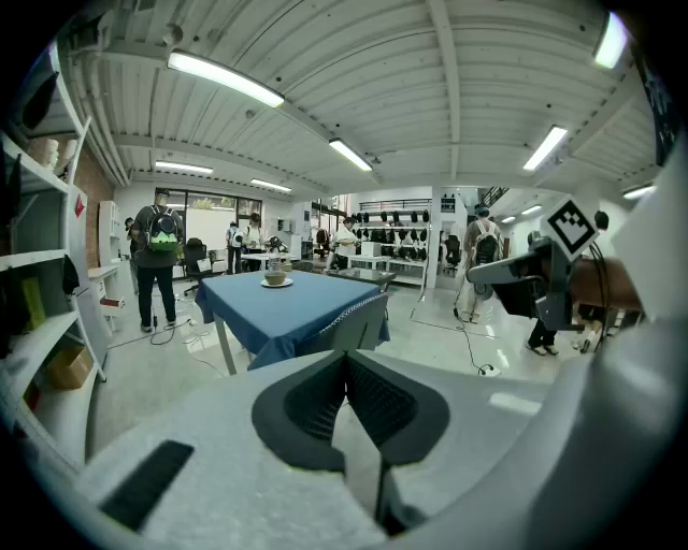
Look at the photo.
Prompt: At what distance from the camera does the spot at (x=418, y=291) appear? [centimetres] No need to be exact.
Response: Depth: 338 cm.

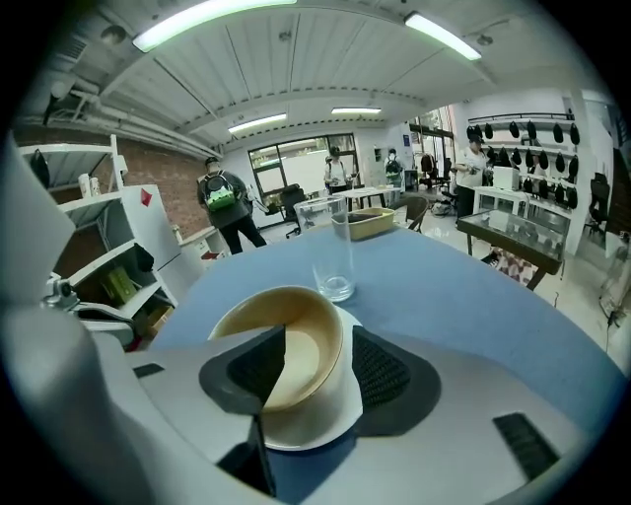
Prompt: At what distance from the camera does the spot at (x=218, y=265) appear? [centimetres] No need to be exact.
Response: Depth: 44 cm.

